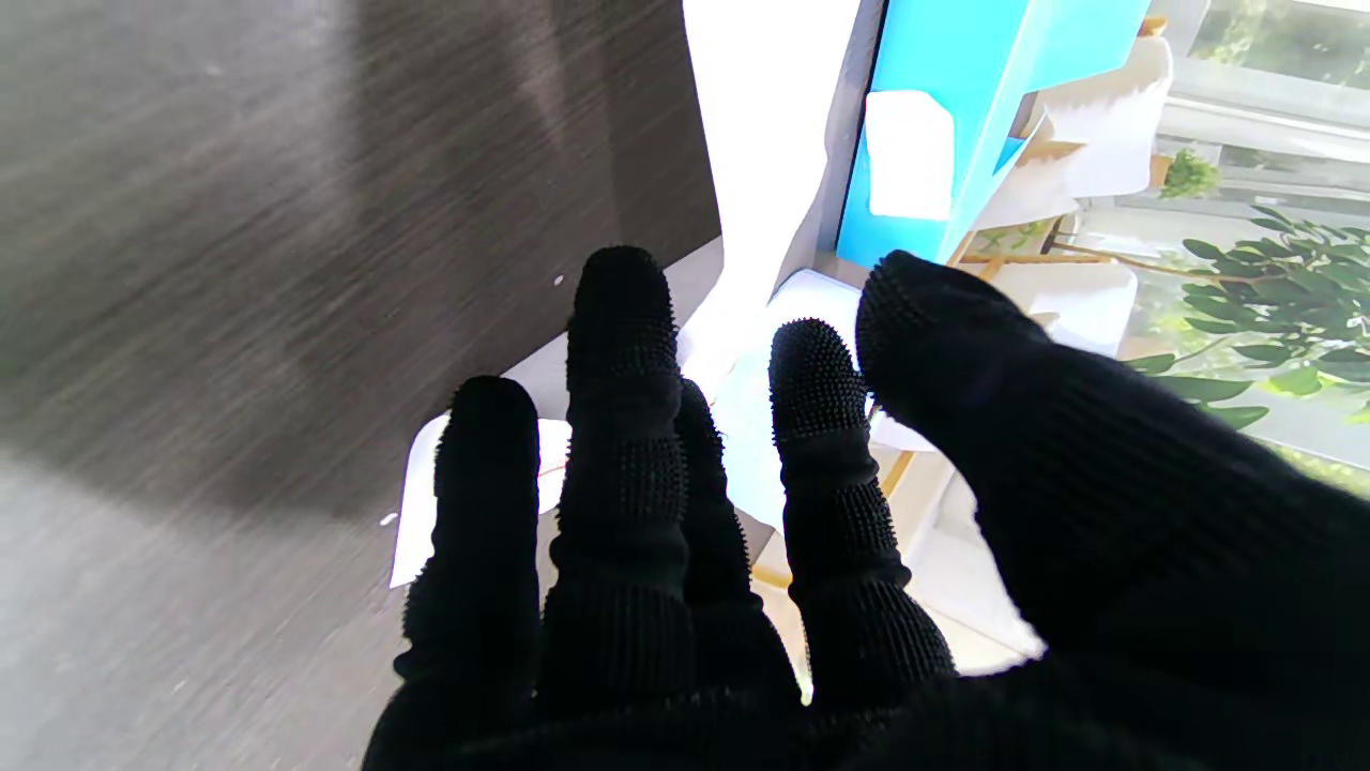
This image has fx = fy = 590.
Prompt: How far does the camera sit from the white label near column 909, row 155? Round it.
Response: 28 centimetres, roughly.

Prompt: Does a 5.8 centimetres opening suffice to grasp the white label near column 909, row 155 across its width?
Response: yes

